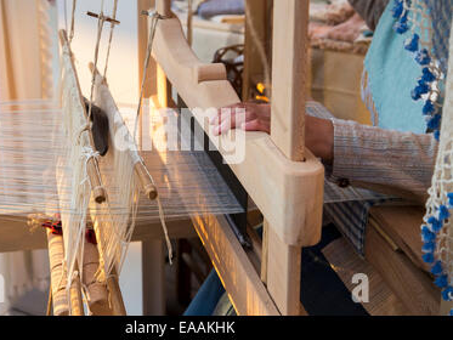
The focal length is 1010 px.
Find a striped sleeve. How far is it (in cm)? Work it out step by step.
Position in the image: (383, 157)
Endpoints: (334, 146), (432, 168)
Size in pixels = √((432 − 334)² + (168 − 146)²) = 100 px
True size ≈ 16.7 cm
Distance from the camera = focal length × true size ÷ size in pixels = 1010 × 16.7 ÷ 100 = 168.7 cm
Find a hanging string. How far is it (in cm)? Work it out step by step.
Position in the image: (146, 66)
Endpoints: (136, 143), (156, 11)
Size in pixels = √((156 − 136)² + (143 − 11)²) = 134 px
True size ≈ 21.7 cm
Distance from the camera = focal length × true size ÷ size in pixels = 1010 × 21.7 ÷ 134 = 163.6 cm
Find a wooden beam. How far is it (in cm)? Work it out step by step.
Position in the image: (260, 154)
Endpoints: (158, 26), (318, 239)
Size in pixels = √((318 − 158)² + (239 − 26)²) = 266 px
True size ≈ 36.6 cm
Distance from the camera = focal length × true size ÷ size in pixels = 1010 × 36.6 ÷ 266 = 139.0 cm
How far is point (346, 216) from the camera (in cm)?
178.8
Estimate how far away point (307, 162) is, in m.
1.35
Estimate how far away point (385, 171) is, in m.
1.69
